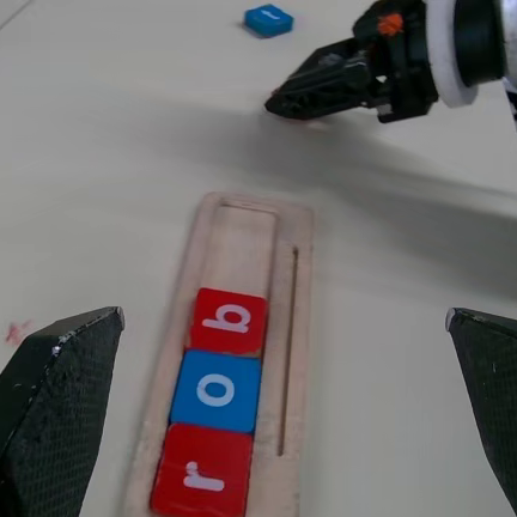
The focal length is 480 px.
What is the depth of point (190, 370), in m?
0.181
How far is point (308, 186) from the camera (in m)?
0.266
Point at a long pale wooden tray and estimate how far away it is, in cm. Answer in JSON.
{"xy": [248, 244], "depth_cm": 23.0}
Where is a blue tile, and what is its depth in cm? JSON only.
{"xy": [219, 385], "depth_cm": 17.9}
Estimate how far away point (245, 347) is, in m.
0.190
